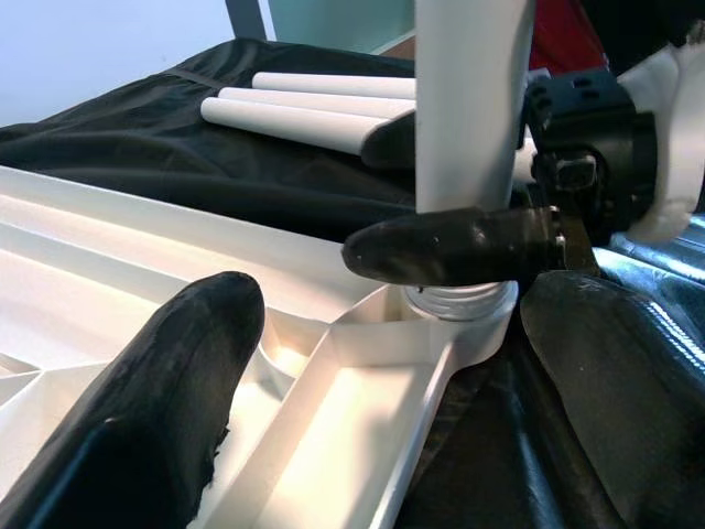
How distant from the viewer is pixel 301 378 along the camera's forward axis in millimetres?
181

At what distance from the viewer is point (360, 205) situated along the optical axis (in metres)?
0.281

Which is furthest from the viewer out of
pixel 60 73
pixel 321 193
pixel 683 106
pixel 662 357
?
pixel 60 73

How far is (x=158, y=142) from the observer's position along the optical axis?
373mm

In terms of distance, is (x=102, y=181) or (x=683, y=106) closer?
(x=683, y=106)

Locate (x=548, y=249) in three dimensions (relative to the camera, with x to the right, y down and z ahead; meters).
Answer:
(0.062, -0.004, 0.145)

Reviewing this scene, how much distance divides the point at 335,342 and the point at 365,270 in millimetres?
42

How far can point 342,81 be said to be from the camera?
15.98 inches

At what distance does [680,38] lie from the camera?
12.3 centimetres

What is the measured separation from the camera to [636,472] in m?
0.066

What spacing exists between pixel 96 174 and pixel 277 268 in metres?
0.196

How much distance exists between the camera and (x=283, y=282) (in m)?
0.240

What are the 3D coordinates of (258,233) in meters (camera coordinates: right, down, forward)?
(-0.055, -0.016, 0.241)

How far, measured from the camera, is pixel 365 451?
6.70 inches

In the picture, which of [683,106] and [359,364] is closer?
[683,106]

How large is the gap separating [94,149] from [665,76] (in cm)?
40.4

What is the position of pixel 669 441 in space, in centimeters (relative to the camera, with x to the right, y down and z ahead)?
(4.2, 2.4, 6.0)

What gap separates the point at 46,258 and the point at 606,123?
0.297m

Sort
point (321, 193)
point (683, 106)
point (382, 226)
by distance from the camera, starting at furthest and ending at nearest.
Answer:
point (321, 193)
point (382, 226)
point (683, 106)

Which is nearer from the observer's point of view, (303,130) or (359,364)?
(359,364)

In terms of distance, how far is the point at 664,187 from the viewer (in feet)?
0.461

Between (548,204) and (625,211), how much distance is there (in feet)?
0.080

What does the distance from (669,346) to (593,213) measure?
0.099 m
